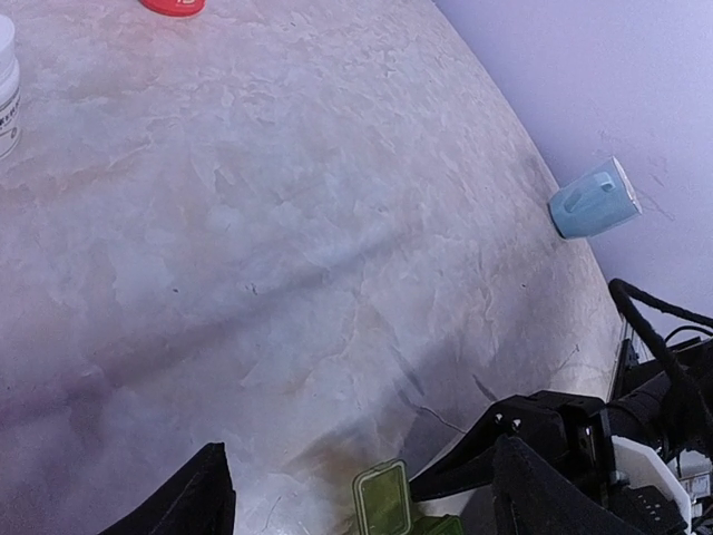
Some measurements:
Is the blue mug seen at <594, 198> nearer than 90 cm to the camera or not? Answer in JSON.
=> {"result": true}
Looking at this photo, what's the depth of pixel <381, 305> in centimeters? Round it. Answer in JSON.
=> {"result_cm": 22}
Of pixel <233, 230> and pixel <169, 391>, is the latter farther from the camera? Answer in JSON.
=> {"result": false}
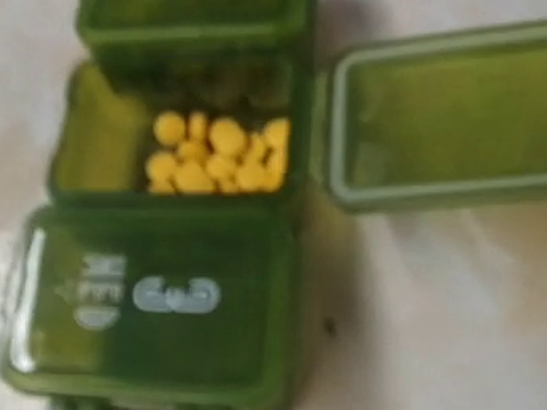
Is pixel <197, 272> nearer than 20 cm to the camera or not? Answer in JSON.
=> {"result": true}
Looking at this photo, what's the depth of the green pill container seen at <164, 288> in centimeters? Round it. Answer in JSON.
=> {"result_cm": 11}
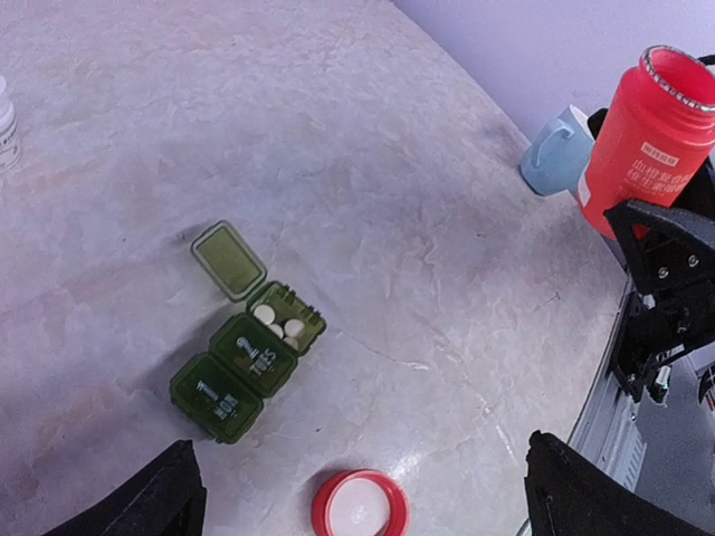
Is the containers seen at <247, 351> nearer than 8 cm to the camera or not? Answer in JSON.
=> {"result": false}
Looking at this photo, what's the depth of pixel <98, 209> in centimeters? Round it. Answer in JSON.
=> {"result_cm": 20}
